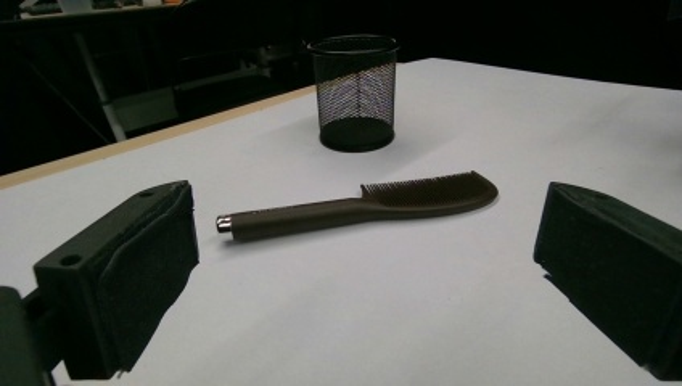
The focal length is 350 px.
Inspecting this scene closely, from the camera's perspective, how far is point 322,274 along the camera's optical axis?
21.1 centimetres

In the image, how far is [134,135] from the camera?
1496 mm

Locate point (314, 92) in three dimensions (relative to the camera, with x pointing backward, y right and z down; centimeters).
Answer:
(-59.1, -4.2, -17.0)

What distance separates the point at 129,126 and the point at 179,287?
1657 millimetres

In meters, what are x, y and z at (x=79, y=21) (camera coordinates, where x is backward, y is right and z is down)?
(-0.943, -0.710, -0.467)

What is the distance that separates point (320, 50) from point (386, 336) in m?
0.25

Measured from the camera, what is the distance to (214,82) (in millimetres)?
1396

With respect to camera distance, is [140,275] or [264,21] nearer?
[140,275]

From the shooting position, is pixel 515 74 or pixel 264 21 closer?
pixel 515 74

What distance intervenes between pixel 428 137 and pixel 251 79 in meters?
1.21

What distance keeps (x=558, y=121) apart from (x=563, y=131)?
0.102 ft

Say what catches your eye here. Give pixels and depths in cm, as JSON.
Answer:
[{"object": "comb", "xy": [362, 208], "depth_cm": 25.2}, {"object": "cup", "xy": [354, 90], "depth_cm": 32.2}]

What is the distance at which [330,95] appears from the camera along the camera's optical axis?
0.34 m

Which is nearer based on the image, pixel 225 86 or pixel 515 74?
pixel 515 74

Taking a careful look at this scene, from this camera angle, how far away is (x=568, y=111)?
1.420 ft

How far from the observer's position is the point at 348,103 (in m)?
0.33

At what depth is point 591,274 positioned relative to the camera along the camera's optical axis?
73 mm

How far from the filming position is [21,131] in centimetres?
132.7
